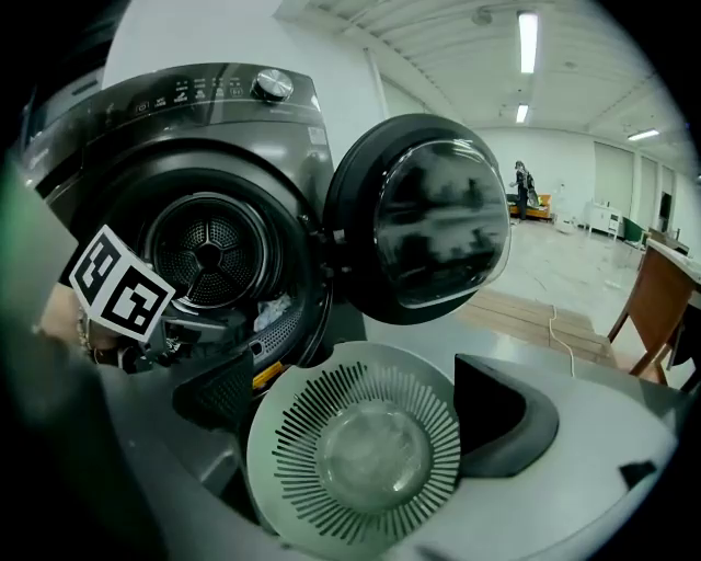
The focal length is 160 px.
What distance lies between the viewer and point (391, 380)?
1.109 feet

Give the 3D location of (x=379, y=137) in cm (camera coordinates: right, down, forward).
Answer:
(4.7, -22.1, 21.4)

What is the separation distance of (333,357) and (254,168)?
37.6 cm

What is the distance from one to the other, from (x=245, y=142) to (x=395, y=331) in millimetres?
775

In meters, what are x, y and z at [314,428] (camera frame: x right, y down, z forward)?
(-0.090, 0.388, 0.327)

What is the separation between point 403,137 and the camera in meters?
0.21

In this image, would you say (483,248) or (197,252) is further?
(197,252)

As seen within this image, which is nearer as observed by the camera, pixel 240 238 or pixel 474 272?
pixel 474 272

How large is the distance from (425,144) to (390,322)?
1.228ft

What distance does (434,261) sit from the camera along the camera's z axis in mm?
282

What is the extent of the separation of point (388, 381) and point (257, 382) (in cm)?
28.8

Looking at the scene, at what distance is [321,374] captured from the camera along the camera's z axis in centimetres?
33.2

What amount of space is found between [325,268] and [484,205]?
0.35 meters

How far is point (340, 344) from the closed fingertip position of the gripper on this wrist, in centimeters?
22.8

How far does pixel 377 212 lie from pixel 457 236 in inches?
6.57

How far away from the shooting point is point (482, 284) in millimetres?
314

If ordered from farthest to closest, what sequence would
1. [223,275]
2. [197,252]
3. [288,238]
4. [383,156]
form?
1. [223,275]
2. [197,252]
3. [288,238]
4. [383,156]

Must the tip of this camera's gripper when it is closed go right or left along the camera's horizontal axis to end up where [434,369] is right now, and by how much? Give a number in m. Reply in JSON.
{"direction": "right", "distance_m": 0.144}

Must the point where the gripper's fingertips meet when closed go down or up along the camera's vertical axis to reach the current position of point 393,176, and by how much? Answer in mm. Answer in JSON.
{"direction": "up", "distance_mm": 204}

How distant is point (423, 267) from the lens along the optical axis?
0.922 feet

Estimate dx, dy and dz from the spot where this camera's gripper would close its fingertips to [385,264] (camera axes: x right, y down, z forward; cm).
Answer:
(6.3, -7.2, 15.6)

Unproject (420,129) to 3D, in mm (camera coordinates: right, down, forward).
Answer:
(118, -247, 211)

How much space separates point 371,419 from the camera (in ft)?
1.28

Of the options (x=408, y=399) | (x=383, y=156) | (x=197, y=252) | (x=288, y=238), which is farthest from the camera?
(x=197, y=252)

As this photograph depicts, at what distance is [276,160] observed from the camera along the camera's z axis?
214 millimetres

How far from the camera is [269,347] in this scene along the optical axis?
12.27 inches
